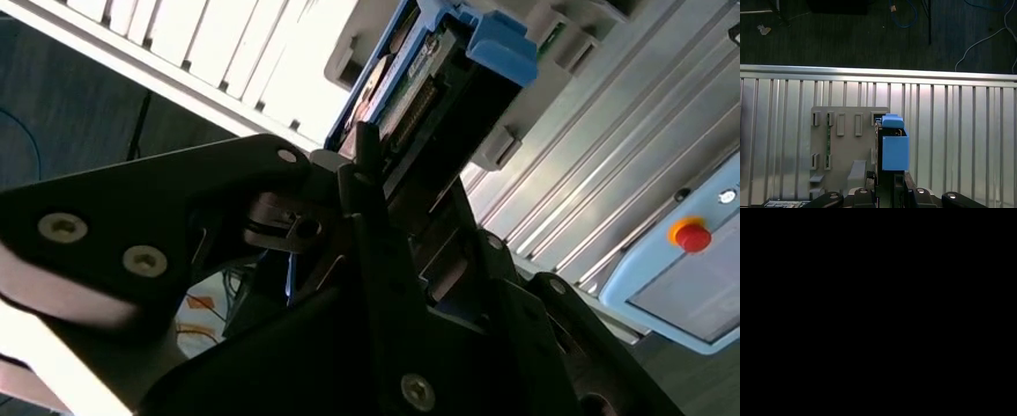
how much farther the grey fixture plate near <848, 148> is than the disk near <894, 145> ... 33 centimetres
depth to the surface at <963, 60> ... 130 centimetres
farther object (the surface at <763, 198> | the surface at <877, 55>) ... the surface at <877, 55>
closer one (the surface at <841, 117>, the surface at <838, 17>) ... the surface at <841, 117>
